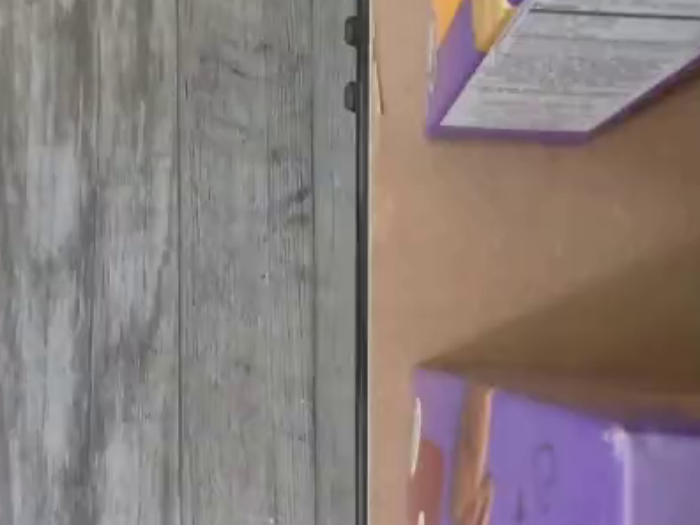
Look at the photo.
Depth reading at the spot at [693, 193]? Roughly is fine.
approx. 31 centimeters
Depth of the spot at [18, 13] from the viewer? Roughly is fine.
approx. 38 centimeters
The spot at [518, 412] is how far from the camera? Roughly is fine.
approx. 16 centimeters
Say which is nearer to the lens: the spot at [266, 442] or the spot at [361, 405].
the spot at [361, 405]
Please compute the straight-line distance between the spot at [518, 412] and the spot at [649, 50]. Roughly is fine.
approx. 9 centimeters
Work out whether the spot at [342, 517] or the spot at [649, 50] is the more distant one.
the spot at [342, 517]
